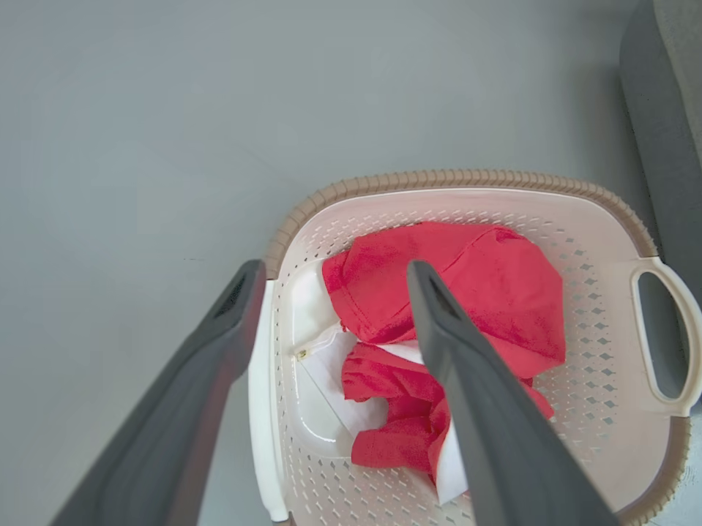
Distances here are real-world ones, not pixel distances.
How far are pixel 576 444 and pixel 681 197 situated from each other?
27.3 centimetres

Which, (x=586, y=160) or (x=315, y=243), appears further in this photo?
(x=586, y=160)

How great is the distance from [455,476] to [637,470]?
12.4 cm

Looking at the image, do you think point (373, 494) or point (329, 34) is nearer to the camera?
point (373, 494)

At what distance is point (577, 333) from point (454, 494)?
0.525ft

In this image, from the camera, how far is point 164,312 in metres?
0.29

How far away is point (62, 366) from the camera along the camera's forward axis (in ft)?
0.87

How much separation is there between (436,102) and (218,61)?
24.2 centimetres

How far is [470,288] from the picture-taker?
26.6 centimetres

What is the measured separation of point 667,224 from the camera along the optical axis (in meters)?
0.39

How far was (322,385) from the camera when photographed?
0.979 ft

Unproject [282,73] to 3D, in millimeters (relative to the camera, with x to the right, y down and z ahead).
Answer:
(-71, -196, 357)

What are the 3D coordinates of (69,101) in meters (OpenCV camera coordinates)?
(-0.250, -0.144, 0.289)

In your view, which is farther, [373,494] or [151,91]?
[151,91]

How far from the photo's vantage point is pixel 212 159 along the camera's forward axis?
12.74 inches

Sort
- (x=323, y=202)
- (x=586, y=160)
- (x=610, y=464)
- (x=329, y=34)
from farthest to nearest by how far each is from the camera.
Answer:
(x=586, y=160)
(x=329, y=34)
(x=610, y=464)
(x=323, y=202)

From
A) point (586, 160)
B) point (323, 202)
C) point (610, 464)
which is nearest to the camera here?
point (323, 202)

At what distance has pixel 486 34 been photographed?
452 mm

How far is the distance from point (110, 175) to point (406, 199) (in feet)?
0.84

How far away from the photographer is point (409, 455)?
10.13 inches

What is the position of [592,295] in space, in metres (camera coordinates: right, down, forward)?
(0.188, 0.025, 0.289)

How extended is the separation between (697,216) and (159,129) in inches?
20.47

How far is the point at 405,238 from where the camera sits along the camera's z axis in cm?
26.9
